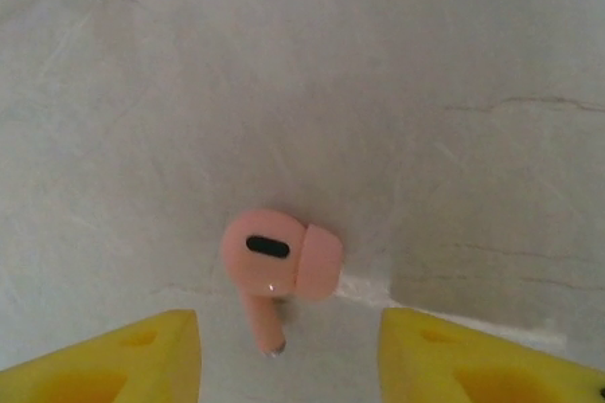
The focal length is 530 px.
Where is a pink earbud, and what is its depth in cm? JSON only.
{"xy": [277, 257], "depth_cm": 9.5}
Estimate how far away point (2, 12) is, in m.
0.107
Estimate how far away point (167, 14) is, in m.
0.096
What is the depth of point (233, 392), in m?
0.121
